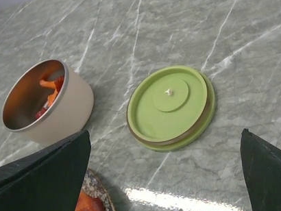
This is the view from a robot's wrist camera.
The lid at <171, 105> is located 6.8 in from the end effector's fingertips.
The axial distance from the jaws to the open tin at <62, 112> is 5.0 in.
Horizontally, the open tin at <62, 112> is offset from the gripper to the left.
